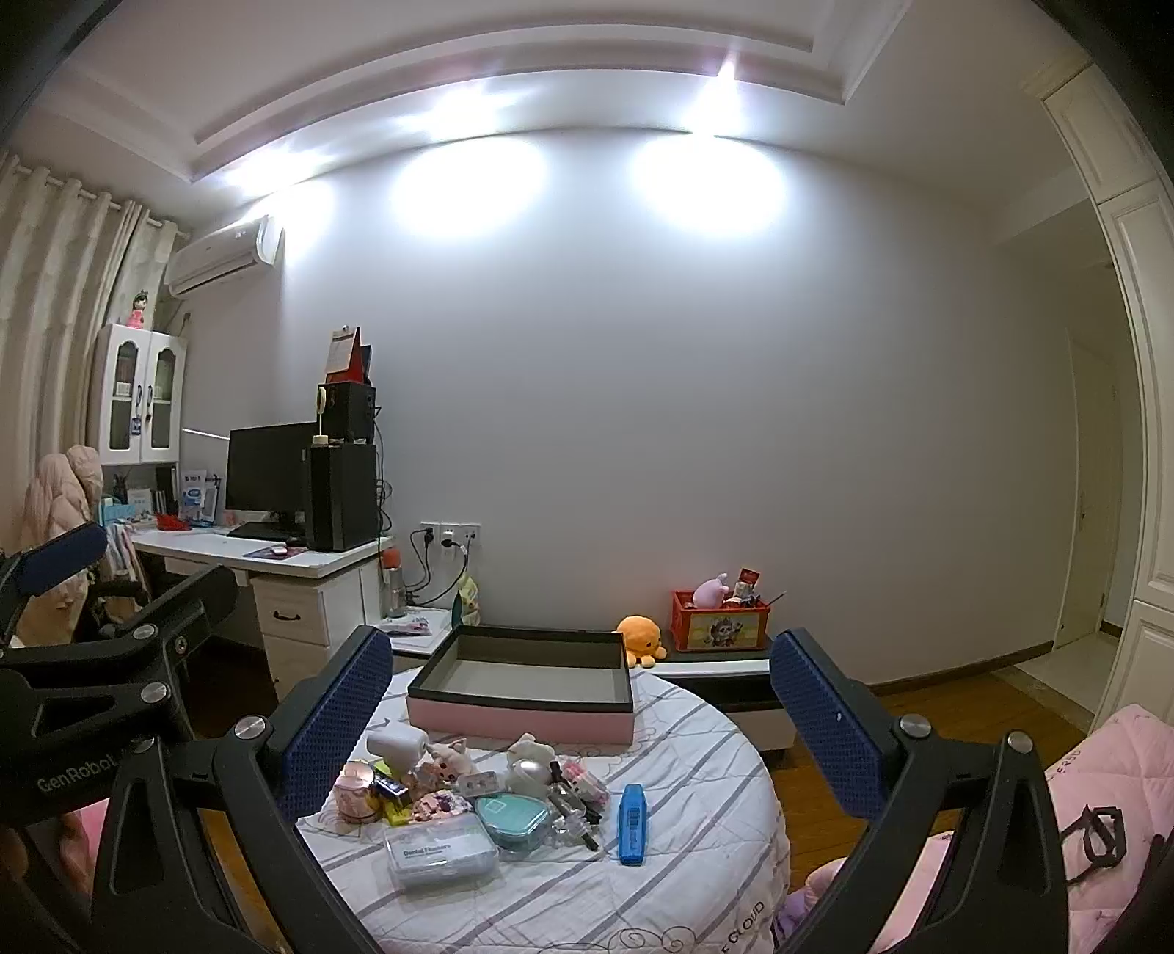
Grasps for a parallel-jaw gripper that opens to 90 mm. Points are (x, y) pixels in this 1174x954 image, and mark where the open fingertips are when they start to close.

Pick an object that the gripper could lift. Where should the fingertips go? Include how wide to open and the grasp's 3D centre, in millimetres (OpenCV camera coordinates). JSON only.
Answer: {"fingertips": [[608, 828], [657, 824]], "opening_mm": 46, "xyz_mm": [52, 298, 340]}

